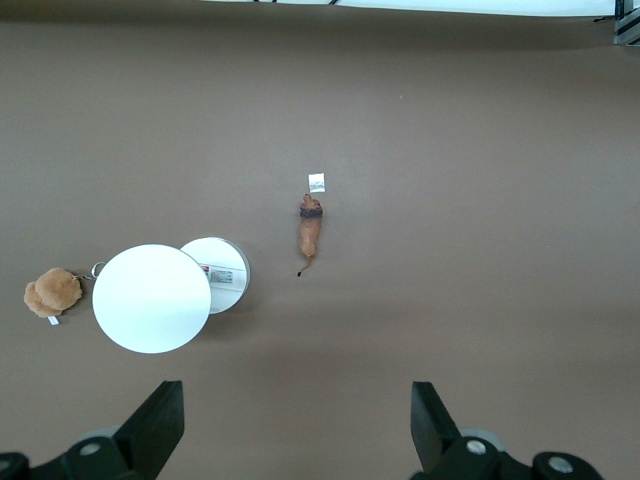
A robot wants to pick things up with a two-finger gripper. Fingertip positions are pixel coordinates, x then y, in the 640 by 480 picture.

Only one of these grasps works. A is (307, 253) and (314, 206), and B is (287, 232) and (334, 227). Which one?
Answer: B

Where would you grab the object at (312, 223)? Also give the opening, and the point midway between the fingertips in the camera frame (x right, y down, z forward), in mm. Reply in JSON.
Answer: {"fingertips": [[295, 226], [326, 226]], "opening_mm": 48, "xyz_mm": [-18, -27, 596]}

